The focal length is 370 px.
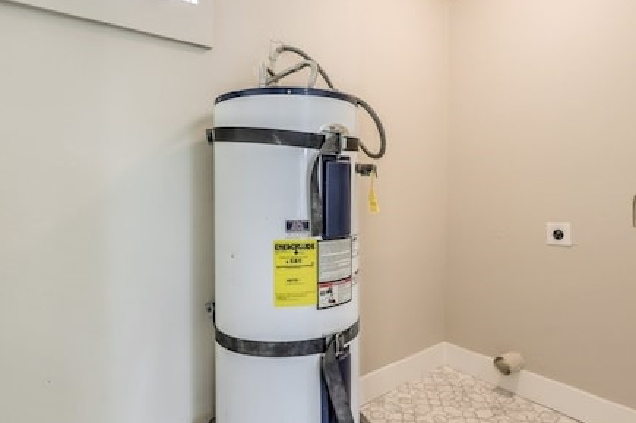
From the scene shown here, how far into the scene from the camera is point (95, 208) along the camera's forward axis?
105cm

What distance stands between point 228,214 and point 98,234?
42cm

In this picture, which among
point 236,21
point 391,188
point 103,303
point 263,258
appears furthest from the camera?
point 391,188

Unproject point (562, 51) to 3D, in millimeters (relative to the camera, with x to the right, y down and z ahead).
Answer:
(1054, -694, 1605)

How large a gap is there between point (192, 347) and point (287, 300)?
0.53m

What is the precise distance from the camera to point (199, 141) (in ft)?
4.04

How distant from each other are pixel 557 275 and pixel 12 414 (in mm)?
1992

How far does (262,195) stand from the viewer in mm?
892

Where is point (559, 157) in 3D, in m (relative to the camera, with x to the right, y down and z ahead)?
(1.05, -0.24, 1.64)

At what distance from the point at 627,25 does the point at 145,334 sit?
2.06m

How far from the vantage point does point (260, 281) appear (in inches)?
35.6

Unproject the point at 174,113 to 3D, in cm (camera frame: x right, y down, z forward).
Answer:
(-47, -32, 117)

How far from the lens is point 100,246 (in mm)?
1055

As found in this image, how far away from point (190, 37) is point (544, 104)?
1.52 metres

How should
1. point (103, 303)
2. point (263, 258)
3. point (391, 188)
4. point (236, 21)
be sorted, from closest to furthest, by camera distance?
point (263, 258), point (103, 303), point (236, 21), point (391, 188)

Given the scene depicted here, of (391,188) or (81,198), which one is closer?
(81,198)

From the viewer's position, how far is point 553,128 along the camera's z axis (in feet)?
5.42

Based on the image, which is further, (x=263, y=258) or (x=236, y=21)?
(x=236, y=21)

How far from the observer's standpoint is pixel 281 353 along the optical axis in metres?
0.90

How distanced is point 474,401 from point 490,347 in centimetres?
30

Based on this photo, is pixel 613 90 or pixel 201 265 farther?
pixel 613 90

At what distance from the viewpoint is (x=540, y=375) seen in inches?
67.9

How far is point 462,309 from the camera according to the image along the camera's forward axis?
2.02 m
